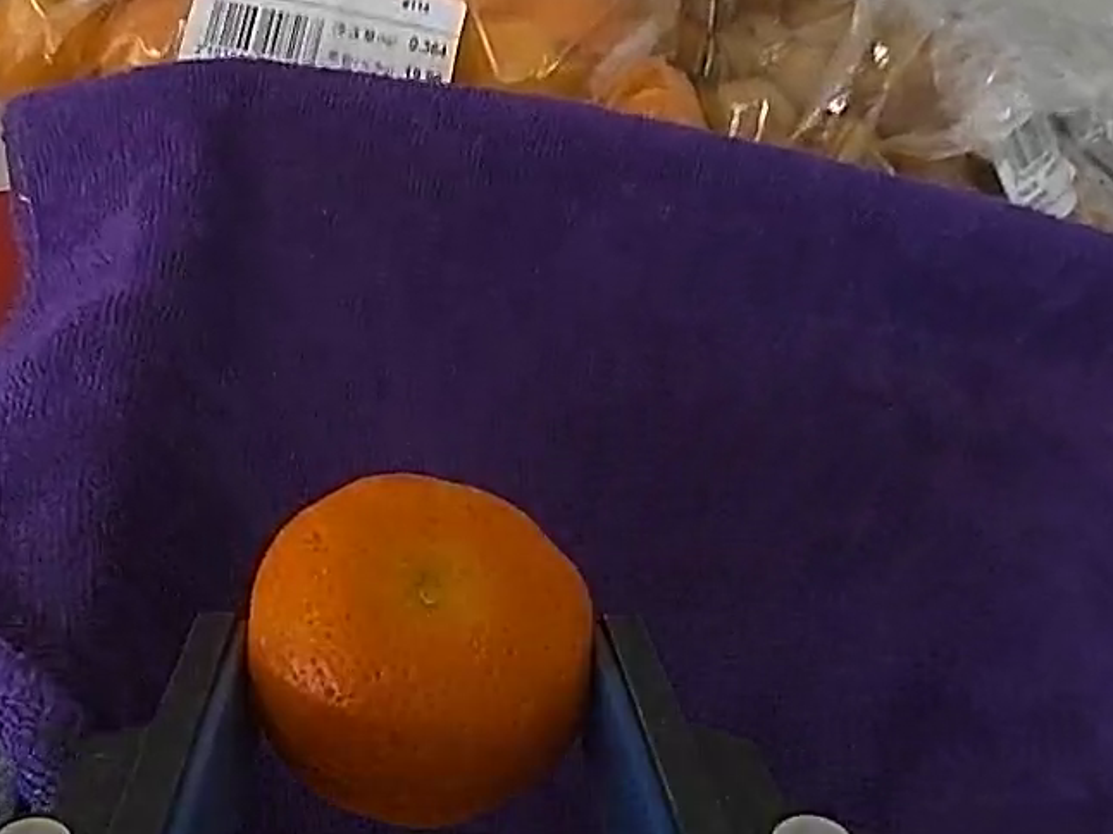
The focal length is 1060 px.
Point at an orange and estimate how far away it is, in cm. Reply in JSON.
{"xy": [419, 626], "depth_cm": 10.3}
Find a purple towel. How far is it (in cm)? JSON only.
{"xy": [946, 495], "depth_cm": 19.2}
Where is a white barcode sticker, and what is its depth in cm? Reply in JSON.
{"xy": [276, 12], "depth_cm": 20.3}
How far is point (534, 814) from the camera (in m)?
0.143
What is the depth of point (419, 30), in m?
0.201
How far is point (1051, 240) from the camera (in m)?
0.200
